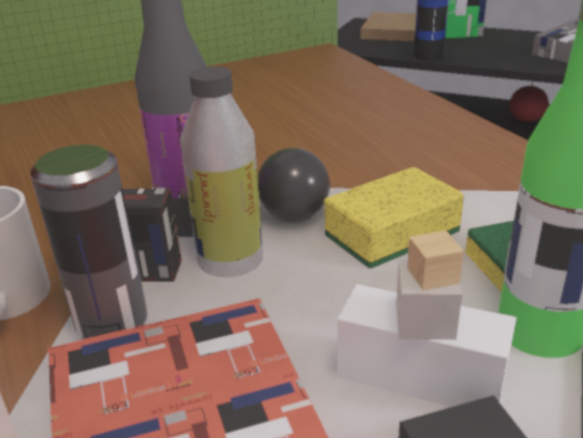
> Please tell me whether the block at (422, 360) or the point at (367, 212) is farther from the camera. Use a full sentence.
Of the block at (422, 360) and the point at (367, 212), the one sitting further away is the point at (367, 212).
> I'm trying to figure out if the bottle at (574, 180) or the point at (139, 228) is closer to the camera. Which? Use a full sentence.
Of the bottle at (574, 180) and the point at (139, 228), nearest the camera position is the bottle at (574, 180).
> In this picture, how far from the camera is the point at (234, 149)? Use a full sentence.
The depth of the point at (234, 149) is 47.8 cm.
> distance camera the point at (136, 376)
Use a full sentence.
The depth at the point at (136, 376) is 41.1 cm.
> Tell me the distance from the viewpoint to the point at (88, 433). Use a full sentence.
Looking through the camera, the point at (88, 433) is about 37.3 cm away.
